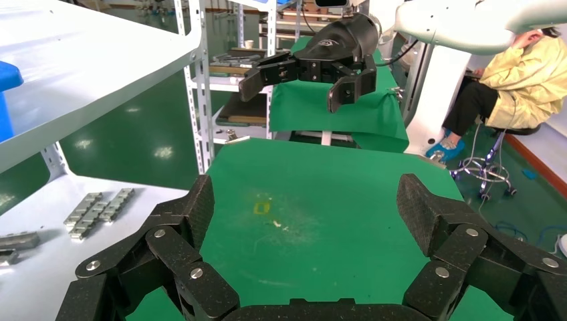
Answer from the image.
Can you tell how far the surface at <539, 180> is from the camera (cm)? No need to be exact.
257 cm

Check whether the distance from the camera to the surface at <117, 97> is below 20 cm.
no

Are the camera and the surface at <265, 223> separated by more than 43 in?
no

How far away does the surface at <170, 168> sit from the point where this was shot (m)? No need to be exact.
2.26 m

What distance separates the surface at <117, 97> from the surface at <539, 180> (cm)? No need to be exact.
333 cm

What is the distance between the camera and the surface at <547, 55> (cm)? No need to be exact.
193 cm

